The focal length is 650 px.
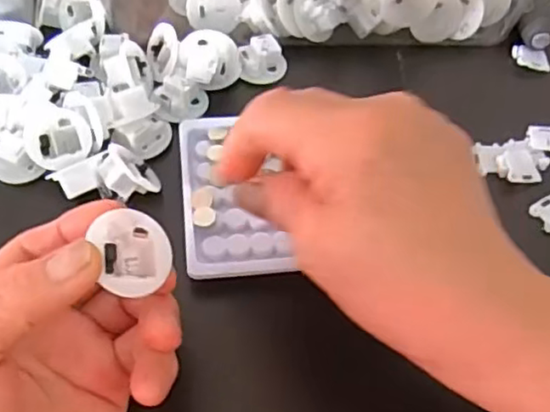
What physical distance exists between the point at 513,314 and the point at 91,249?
0.138 m

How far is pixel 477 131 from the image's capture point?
1.391 feet

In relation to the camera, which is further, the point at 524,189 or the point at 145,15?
the point at 145,15

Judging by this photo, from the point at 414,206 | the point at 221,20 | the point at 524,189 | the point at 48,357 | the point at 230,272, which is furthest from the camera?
the point at 221,20

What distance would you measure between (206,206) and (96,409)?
0.110 metres

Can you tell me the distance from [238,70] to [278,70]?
0.085ft

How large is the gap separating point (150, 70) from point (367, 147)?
0.705 ft

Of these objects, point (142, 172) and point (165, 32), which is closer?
point (142, 172)

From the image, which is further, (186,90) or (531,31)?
(531,31)

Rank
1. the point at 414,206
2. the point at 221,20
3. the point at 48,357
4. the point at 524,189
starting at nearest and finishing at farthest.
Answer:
the point at 414,206
the point at 48,357
the point at 524,189
the point at 221,20

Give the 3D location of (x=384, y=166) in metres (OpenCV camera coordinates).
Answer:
(0.034, -0.012, 0.200)

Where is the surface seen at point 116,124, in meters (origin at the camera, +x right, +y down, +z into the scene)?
(-0.084, -0.043, 0.346)

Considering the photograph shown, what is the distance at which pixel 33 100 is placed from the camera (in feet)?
1.128

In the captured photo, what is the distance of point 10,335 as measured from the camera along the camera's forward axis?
0.217m

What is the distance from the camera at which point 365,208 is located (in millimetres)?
203

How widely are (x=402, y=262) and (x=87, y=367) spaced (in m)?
0.133

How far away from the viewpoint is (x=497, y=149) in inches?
14.25

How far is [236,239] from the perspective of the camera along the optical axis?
1.041 feet

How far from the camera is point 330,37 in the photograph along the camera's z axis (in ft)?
1.337

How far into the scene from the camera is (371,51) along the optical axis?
0.414m

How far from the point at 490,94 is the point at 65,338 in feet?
0.984

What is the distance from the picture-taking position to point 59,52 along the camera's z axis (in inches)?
14.05

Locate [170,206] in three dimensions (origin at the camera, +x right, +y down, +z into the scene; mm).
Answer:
(-55, 0, 341)
